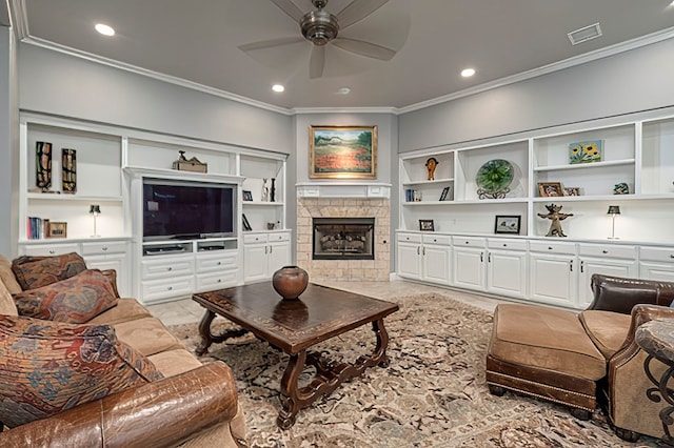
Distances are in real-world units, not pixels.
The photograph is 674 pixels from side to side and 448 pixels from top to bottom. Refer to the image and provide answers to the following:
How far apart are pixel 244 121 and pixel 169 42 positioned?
173 centimetres

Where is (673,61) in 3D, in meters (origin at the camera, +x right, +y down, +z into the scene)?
(3.37, -1.63, 3.24)

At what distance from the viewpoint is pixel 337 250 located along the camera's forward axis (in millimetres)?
5773

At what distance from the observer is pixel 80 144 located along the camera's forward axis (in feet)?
12.7

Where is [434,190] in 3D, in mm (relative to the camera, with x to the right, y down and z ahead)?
(1664, -567, 5516)

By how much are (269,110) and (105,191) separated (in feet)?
8.74

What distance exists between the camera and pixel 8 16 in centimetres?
256

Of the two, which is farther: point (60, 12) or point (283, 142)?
point (283, 142)

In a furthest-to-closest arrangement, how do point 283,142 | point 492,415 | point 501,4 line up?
point 283,142
point 501,4
point 492,415

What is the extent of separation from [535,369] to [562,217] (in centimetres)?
287

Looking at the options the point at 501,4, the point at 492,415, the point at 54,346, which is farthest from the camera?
the point at 501,4

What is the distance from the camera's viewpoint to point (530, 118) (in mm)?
4199

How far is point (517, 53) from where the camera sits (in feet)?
12.0

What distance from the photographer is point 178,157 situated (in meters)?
4.67

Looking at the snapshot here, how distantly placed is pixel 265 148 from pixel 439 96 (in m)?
2.88

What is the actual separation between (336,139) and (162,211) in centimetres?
289

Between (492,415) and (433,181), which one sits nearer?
(492,415)

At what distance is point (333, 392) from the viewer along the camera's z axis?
2062 mm

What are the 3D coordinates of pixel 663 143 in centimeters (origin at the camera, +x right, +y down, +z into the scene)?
(351, -86, 346)

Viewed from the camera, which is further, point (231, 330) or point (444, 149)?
point (444, 149)

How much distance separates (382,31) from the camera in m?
3.16

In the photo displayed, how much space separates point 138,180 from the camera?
13.0 ft

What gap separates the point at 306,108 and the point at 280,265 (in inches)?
107
